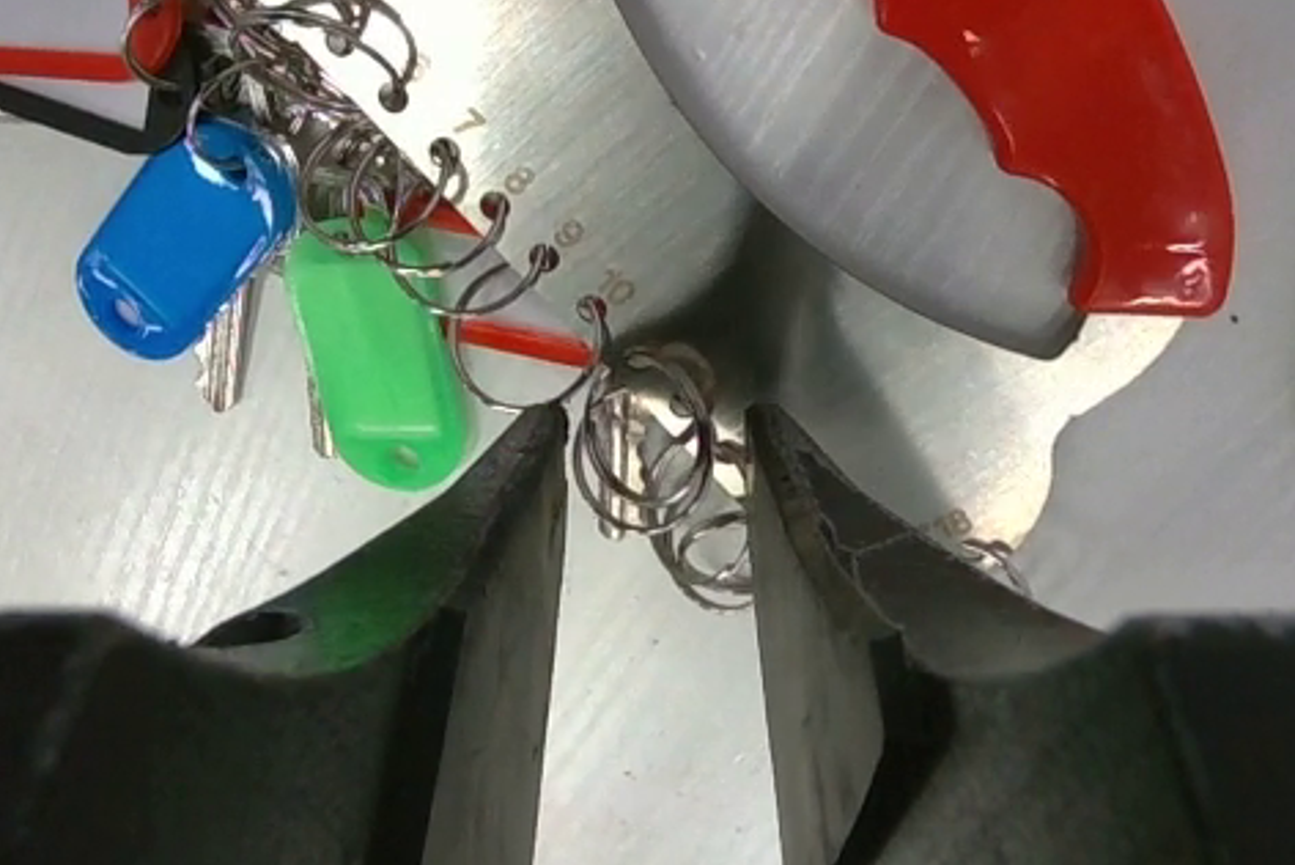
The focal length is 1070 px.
- Fingers open to 50 millimeters. Is the blue tag too wide for them?
= no
- Would moving the blue tag left or right bring it to the horizontal centre of the image?
= right
